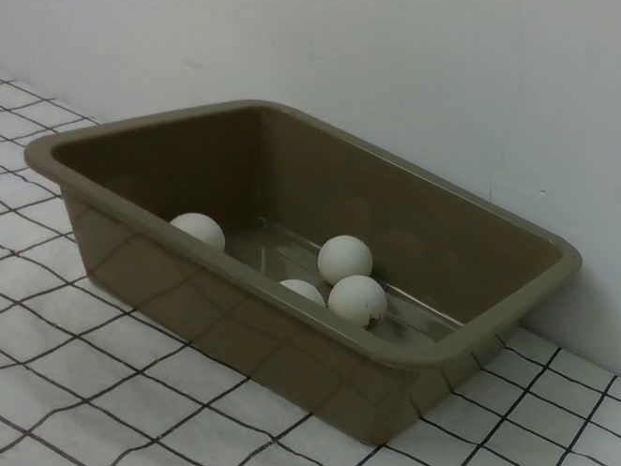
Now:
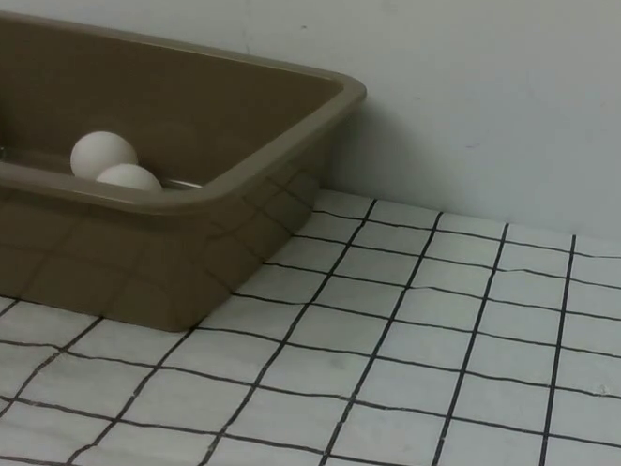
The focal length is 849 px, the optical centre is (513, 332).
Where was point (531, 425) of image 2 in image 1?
out of view
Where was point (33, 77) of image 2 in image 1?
[308, 170]
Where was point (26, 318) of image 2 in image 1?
[252, 398]
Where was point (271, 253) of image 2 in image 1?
[460, 383]
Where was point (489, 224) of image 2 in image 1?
out of view
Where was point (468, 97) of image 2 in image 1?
out of view
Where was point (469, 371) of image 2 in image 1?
out of view
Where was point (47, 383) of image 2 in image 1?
out of view
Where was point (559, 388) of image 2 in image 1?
out of view
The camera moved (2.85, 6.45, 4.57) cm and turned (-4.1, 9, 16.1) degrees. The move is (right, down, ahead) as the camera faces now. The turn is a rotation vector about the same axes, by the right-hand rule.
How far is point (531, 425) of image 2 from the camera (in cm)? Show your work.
Match in image 1: out of view, so can't triangulate
Estimated depth ~ 41.3 cm
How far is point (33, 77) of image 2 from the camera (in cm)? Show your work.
Match in image 1: (308, 170)
Lens distortion: small
With the camera's turn undone = (308, 170) rotated by (4.1, -9, -16.1) degrees = (108, 183)
Parallax in y = 183 - 77 = 106 px
Pixels from centre = 183 - 332 = -149 px
Depth = (focal length * move down - pixels from centre * move ahead) / parallax = (849 * 6.45 - (-149) * 4.57) / 106 = (5476.05 - (-680.93)) / 106 = 6156.98 / 106 = 58.1 cm
